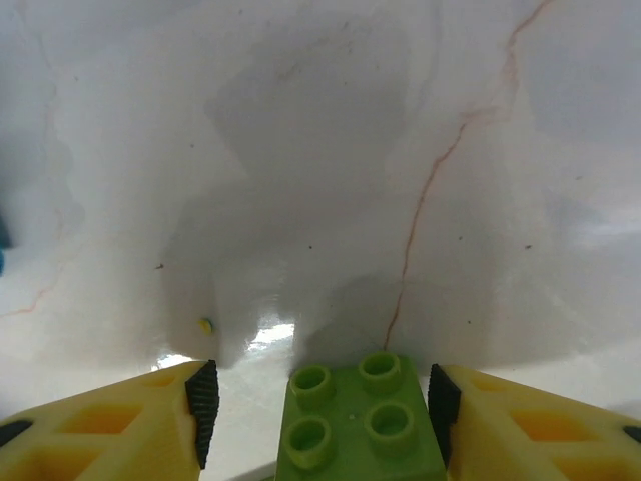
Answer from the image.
the depth at the spot at (x=461, y=263)? Answer in a sentence. -> It's about 8.8 cm away.
Range to the spot at (x=443, y=336)? Answer in a sentence. -> The spot at (x=443, y=336) sits about 9.5 cm away.
What's the camera's distance to the spot at (x=212, y=87)? Answer in a sentence. -> It's about 7.5 cm away.
whats closer to the camera the spot at (x=429, y=427) or the spot at (x=26, y=392)
Tell me briefly. -> Looks like the spot at (x=429, y=427).
